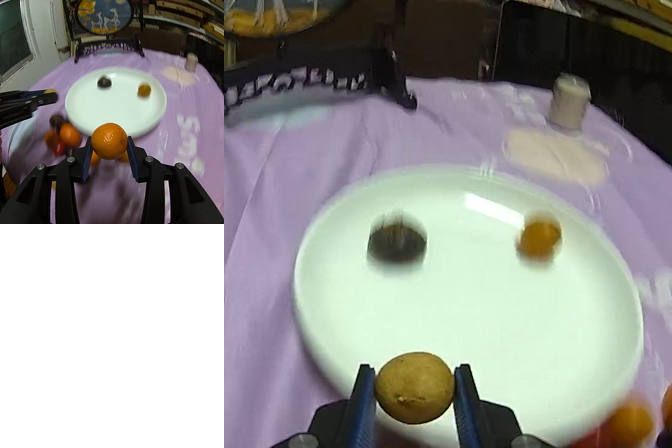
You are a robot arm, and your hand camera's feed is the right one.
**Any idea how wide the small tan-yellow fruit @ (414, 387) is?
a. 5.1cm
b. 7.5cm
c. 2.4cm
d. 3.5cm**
c

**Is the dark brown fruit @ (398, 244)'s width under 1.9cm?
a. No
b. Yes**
a

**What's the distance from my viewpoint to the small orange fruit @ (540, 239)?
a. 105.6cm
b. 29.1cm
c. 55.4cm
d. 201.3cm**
b

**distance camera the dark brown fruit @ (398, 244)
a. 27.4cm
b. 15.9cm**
a

